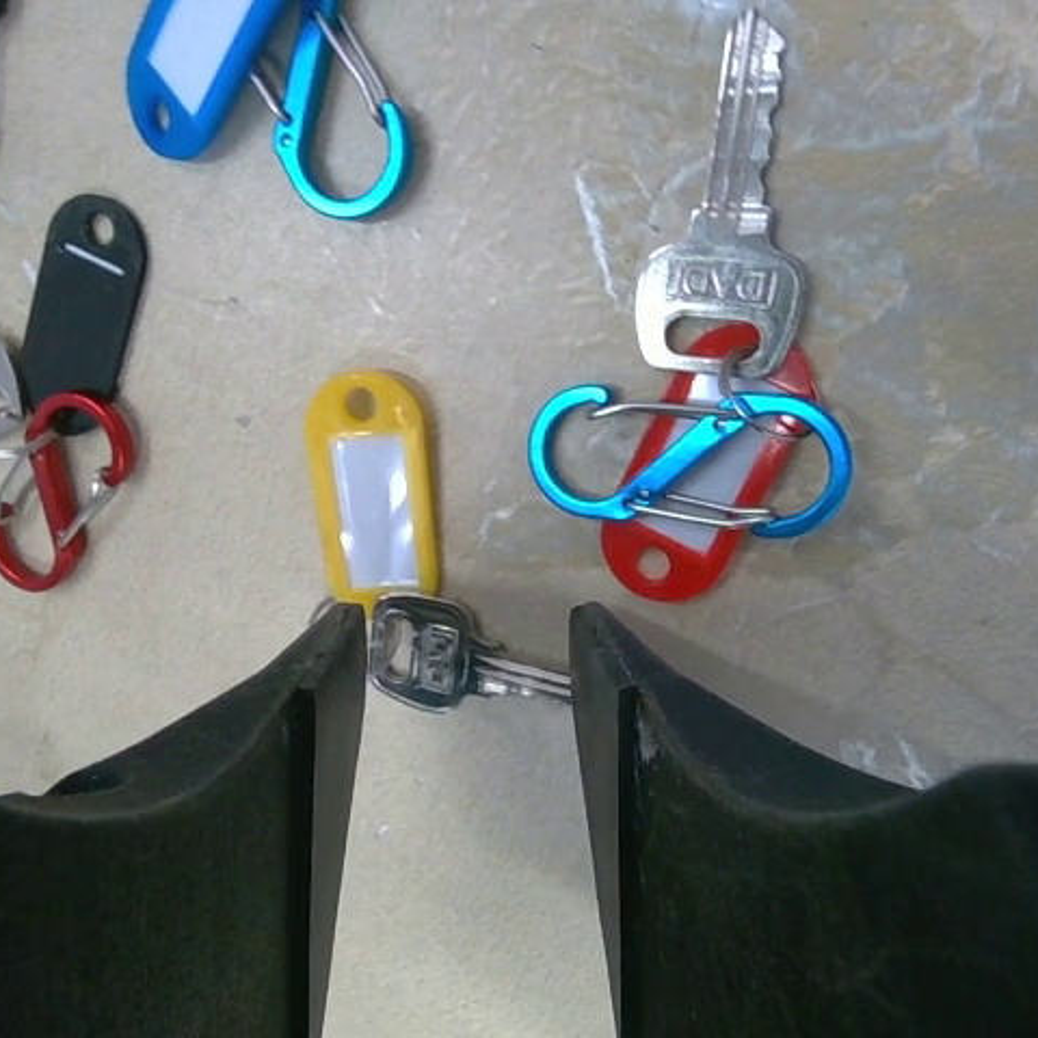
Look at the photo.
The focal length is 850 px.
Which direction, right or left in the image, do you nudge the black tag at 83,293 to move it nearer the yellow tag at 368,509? right
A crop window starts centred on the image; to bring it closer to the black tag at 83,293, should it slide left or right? left
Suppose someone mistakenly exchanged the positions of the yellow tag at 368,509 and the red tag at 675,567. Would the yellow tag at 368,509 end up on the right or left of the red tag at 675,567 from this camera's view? right
